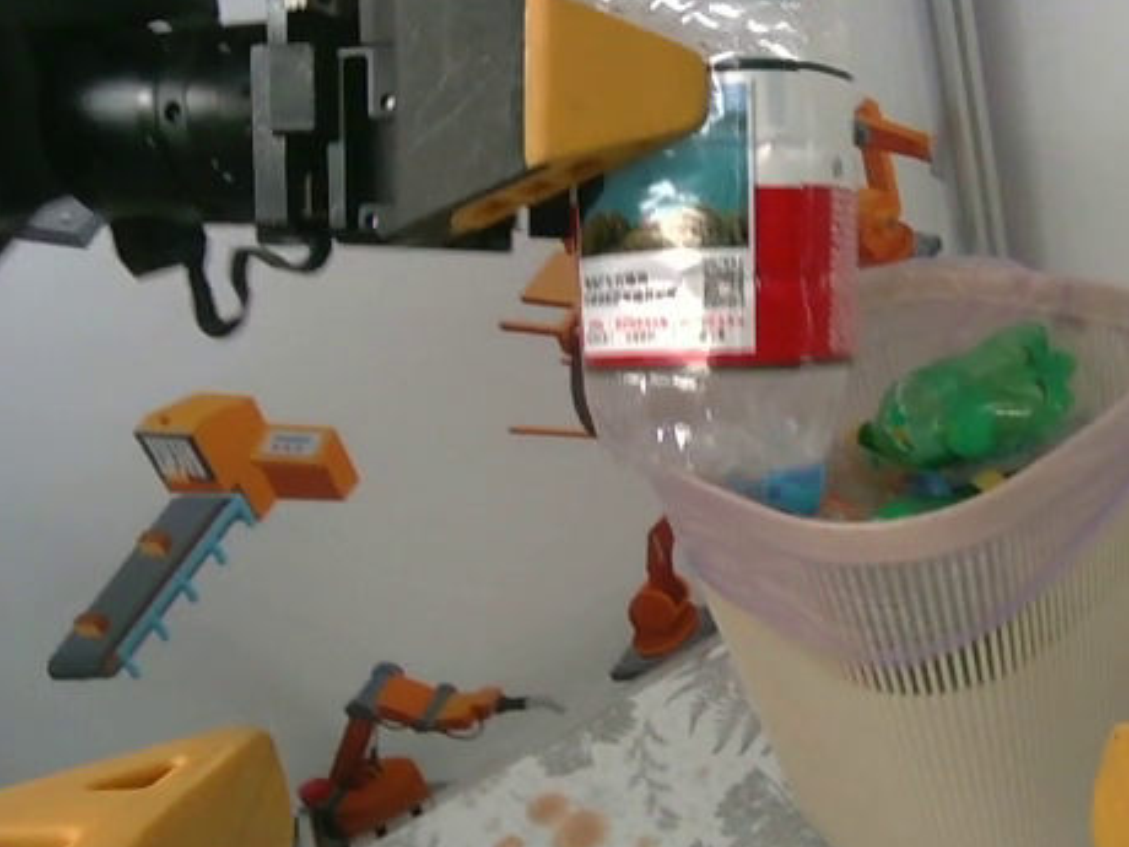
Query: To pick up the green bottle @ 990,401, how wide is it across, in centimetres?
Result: 6.3 cm.
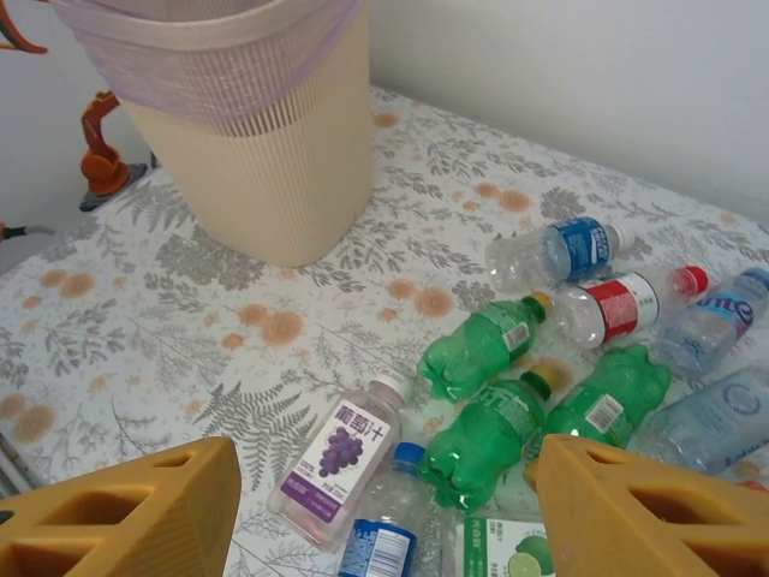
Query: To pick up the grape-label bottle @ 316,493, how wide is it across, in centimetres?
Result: 6.3 cm.
